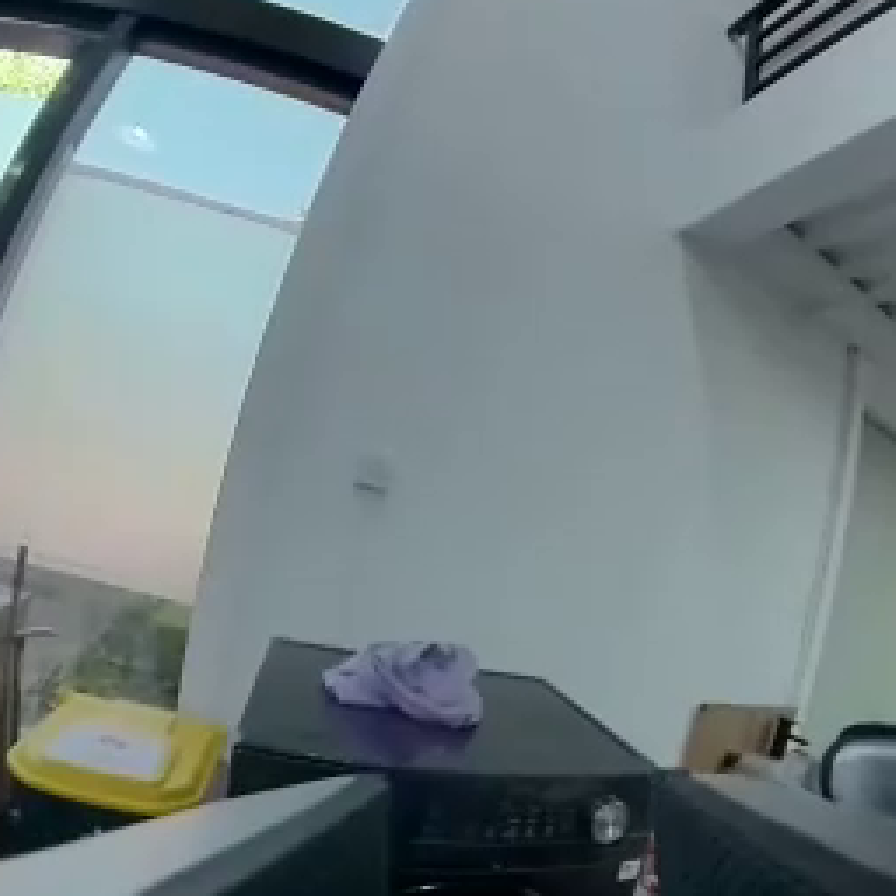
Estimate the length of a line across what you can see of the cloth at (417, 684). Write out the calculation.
Actual size ≈ 22.3 cm
Endpoints: (327, 684), (474, 684)
Apparent size = 474 - 327 = 147 px
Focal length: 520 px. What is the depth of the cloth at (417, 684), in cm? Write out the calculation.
Depth = focal length × actual size / apparent size = 520 × 22.3 / 147 = 78.9 cm
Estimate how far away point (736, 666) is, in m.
1.926
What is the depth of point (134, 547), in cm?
133.0
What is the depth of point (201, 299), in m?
1.392
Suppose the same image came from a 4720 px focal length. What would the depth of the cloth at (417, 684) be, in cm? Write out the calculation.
Depth = focal length × actual size / apparent size = 4720 × 22.3 / 147 = 716.0 cm
